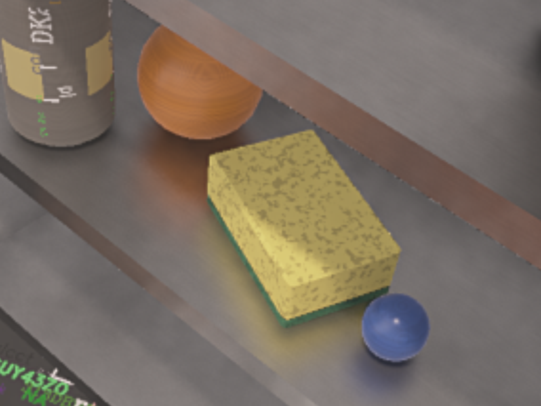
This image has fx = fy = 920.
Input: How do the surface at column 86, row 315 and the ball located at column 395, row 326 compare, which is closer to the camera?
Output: The ball located at column 395, row 326
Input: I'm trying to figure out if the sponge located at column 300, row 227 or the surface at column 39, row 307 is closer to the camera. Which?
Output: The sponge located at column 300, row 227
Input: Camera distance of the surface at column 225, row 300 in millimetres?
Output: 457mm
